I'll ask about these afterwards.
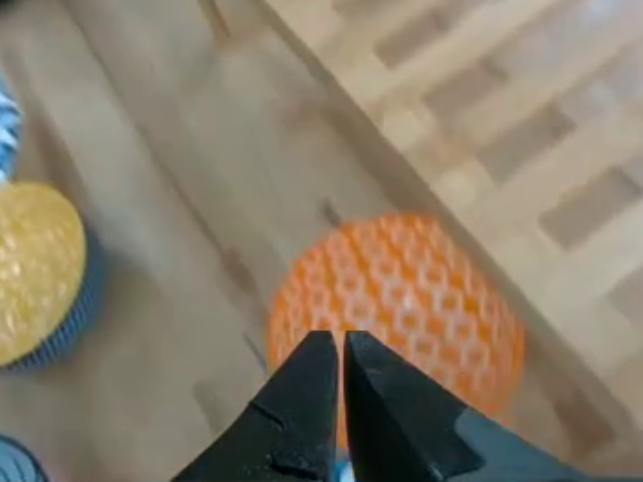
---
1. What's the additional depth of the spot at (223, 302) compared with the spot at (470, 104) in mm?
174 mm
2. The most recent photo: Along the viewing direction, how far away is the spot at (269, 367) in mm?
345 mm
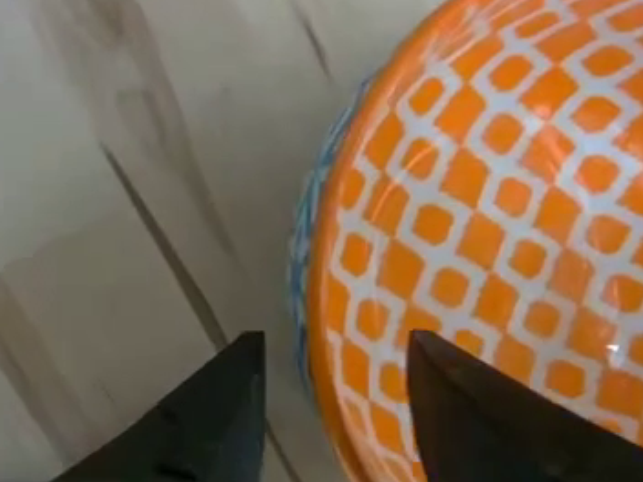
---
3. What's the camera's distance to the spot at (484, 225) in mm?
151 mm
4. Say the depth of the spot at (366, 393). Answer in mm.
133 mm
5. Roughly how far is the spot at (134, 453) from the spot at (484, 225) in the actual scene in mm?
112 mm
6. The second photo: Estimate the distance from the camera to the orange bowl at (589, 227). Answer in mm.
156 mm
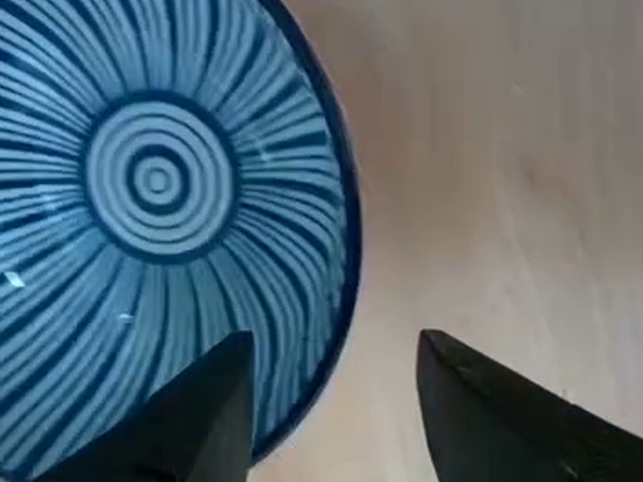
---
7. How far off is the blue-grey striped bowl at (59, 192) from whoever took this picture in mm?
157 mm
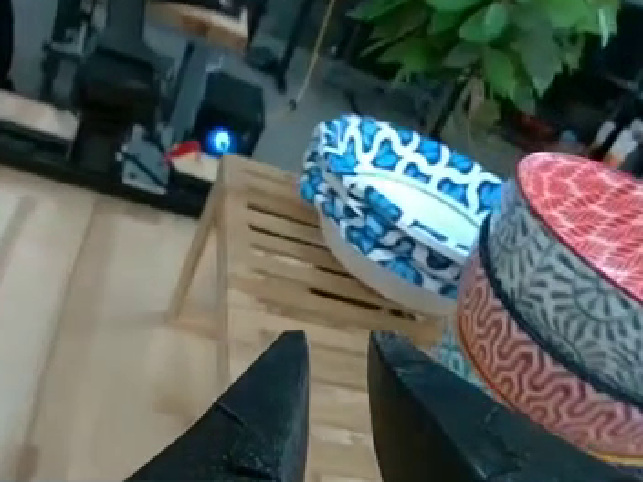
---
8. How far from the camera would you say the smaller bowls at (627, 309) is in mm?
182 mm
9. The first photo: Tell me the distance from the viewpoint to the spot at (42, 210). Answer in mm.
360 mm
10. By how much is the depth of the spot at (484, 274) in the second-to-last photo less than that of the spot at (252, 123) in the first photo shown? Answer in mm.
253 mm
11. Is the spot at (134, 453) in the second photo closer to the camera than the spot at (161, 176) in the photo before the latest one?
yep
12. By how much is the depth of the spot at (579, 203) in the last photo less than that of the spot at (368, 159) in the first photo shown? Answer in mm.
121 mm
